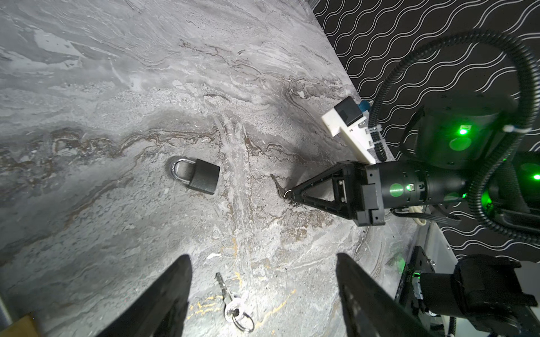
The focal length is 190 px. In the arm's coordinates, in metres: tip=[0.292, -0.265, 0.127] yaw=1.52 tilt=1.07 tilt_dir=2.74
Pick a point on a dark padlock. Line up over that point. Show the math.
Dark padlock: at (203, 181)
Spot straight below the gripper: (196, 268)
Error right in the image ≈ -0.010 m (as if seen from straight overhead; perspective puts the point's pixel right of the landing spot)
Error up in the image ≈ 0.077 m
Image right, in the arm's axes = (cos(yaw), sin(yaw)) = (cos(1.52), sin(1.52)) = (0.051, 0.999)
Image up, in the arm's axes = (-sin(yaw), cos(yaw)) = (-0.999, 0.051)
Move = error right * image right + error up * image up = -0.010 * (0.051, 0.999) + 0.077 * (-0.999, 0.051) = (-0.077, -0.006) m
Target = tip + move = (0.292, -0.265) + (-0.077, -0.006) = (0.215, -0.271) m
Distance to move = sqrt((-0.077)^2 + (-0.006)^2) = 0.077 m
Lined up to begin with (within 0.02 m)? 0.077 >= 0.02, so no
